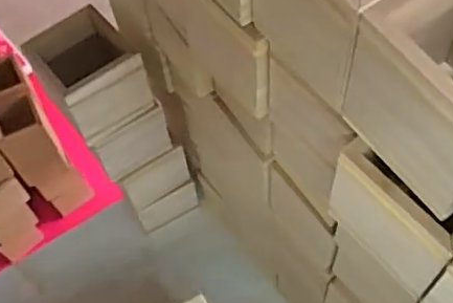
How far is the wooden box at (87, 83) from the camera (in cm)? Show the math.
Edges: (59, 21), (124, 123)
Physical span: about 13.3 cm
Span in the image = sqrt((124 - 59)^2 + (123 - 21)^2) = 121 px
Focal length: about 600 px
Distance = focal length * physical span / span in the image = 600 * 13.3 / 121 = 66.0 cm
